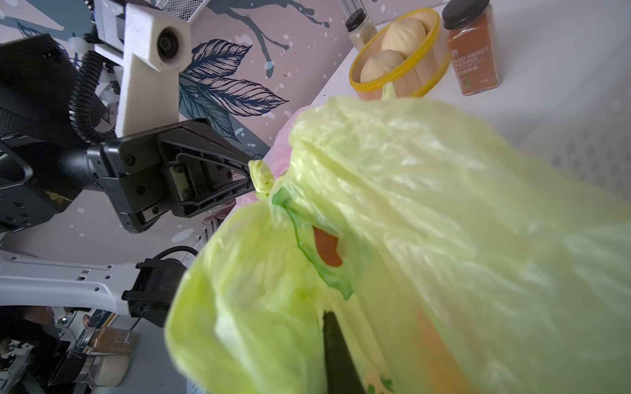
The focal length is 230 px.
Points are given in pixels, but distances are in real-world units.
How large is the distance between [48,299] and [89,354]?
1.161 ft

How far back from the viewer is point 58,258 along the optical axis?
1.890ft

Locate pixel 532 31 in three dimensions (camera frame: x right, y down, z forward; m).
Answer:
(0.288, -0.205, 0.299)

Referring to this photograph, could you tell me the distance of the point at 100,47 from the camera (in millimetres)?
159

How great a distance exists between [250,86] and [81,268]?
0.520m

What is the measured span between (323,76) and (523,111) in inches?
22.69

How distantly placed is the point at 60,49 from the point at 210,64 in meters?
0.461

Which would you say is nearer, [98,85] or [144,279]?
[98,85]

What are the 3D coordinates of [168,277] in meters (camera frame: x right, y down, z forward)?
(-0.251, 0.128, 0.385)

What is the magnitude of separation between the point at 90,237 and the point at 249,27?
66.3 centimetres

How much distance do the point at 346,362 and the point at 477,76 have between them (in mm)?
350

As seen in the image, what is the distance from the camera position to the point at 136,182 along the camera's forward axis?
161 mm

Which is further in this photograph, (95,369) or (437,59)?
(95,369)

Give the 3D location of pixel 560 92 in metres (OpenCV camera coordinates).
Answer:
(0.261, -0.104, 0.240)

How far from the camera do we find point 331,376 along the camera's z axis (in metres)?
0.063

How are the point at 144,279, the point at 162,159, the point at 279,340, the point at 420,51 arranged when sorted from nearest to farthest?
1. the point at 279,340
2. the point at 162,159
3. the point at 420,51
4. the point at 144,279

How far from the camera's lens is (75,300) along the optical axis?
0.330 m

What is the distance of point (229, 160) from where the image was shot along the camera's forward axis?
0.172m

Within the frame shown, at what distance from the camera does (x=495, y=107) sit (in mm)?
280

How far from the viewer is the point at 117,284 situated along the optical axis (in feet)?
1.151

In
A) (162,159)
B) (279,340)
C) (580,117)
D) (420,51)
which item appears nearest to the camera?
(279,340)

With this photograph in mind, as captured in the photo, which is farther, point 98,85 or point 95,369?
point 95,369

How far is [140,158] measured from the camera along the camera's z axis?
15.6 cm
